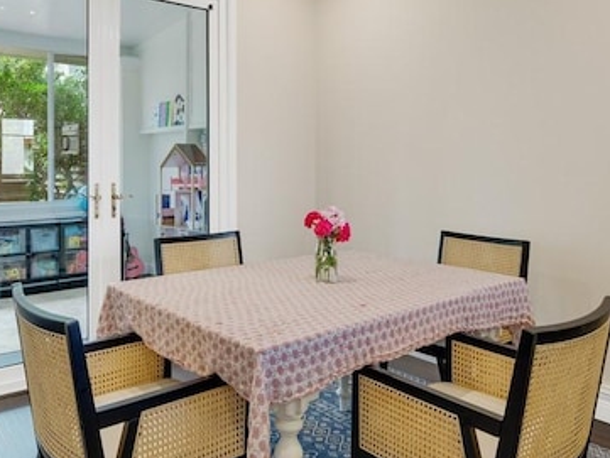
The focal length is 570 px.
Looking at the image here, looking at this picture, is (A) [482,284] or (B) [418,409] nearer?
(B) [418,409]

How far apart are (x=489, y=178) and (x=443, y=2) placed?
111cm

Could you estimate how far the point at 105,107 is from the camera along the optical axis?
3268 mm

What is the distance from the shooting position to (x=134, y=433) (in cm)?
144

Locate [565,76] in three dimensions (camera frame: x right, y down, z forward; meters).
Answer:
(1.33, -0.78, 2.92)

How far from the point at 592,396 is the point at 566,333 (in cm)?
37

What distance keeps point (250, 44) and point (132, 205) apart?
1.41 meters

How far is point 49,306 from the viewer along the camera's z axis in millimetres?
3349

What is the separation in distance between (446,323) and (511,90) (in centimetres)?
167

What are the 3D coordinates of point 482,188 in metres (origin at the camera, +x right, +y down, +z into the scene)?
(1.02, -0.24, 3.34)

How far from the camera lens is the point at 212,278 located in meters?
2.36

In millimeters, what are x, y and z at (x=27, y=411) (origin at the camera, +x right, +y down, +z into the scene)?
(-1387, 900, 2900)

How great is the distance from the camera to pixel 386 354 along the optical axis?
1825 millimetres

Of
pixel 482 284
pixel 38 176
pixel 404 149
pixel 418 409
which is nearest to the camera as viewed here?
pixel 418 409

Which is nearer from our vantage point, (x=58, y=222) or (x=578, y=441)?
(x=578, y=441)

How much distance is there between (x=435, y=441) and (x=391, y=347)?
34 cm

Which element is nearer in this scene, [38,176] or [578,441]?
[578,441]

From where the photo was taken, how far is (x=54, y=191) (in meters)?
3.19

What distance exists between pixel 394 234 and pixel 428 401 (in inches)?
92.9

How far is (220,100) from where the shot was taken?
3.82 meters

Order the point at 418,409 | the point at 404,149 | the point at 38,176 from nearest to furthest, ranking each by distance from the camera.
1. the point at 418,409
2. the point at 38,176
3. the point at 404,149

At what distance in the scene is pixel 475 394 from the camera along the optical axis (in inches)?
77.9

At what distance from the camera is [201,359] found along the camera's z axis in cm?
168
